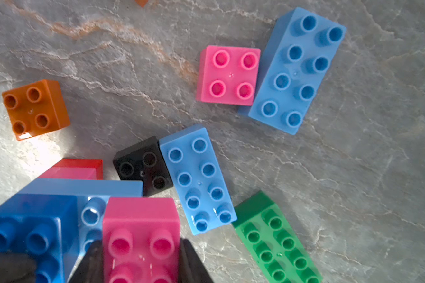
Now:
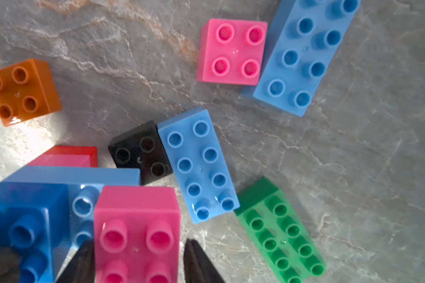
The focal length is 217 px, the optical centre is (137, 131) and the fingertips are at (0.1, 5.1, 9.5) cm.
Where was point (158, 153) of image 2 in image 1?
[159, 167]
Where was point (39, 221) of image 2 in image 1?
[52, 230]
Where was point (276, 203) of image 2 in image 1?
[272, 216]
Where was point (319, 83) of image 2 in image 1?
[309, 105]
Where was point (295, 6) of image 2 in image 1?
[285, 35]
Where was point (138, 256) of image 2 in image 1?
[142, 261]
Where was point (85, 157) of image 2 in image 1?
[91, 170]
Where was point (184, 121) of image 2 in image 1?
[184, 138]
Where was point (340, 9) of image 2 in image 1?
[327, 38]
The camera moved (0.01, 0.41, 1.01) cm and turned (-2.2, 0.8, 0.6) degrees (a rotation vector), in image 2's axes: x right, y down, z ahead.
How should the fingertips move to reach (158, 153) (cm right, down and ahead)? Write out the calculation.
Same point in image 1: (159, 167)
Lens distortion: small
Corrected for the turn = (159, 167) rotated by (2.2, -0.8, -0.6) degrees = (156, 158)
Parallax in y = 158 − 153 = 5 px, too small to triangulate
Depth by eye ≈ 13.3 cm
Right of the camera = (x − centre x) × depth / focal length = (158 − 137) × 13.3 / 217 = 1.3 cm
Down from the camera = (y − centre y) × depth / focal length = (153 − 131) × 13.3 / 217 = 1.3 cm
From the fingertips = (right, down, depth) − fingertips = (1.3, 1.3, 13.3) − (0.1, 5.1, 9.5) = (1.2, -3.8, 3.8) cm
Would the fingertips close on that exact spot? no
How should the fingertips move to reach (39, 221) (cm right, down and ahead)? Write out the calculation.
Same point in image 1: (52, 230)
Lens distortion: small
Corrected for the turn = (52, 230) rotated by (2.2, -0.8, -0.6) degrees = (51, 221)
Parallax in x = 51 − 39 = 12 px
Pixels from centre = 51 − 137 = -86 px
Depth = (focal length × move right − pixels from centre × move ahead) / parallax = (217 × 0.01 − (-86) × 1.01) / 12 = (2.17 − (-86.86)) / 12 = 89.03 / 12 = 7.4 cm
Right of the camera ≈ -3.4 cm
Down from the camera ≈ 2.9 cm
From the fingertips = (right, down, depth) − fingertips = (-3.4, 2.9, 7.4) − (0.1, 5.1, 9.5) = (-3.5, -2.2, -2.1) cm
Would the fingertips close on that exact spot? no
